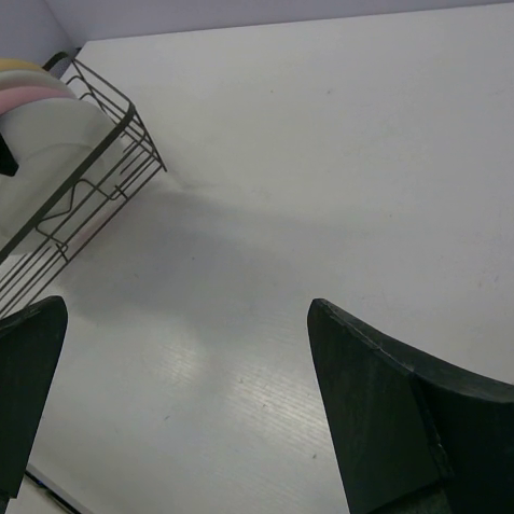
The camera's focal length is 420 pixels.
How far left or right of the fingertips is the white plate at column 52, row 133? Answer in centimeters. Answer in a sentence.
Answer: Seen from the wrist camera, the white plate at column 52, row 133 is offset from the fingertips by 13.9 cm left.
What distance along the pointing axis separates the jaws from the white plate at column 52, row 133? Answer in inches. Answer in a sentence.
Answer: Along the gripper's pointing direction, the white plate at column 52, row 133 lies ahead of the fingertips by 10.5 in.
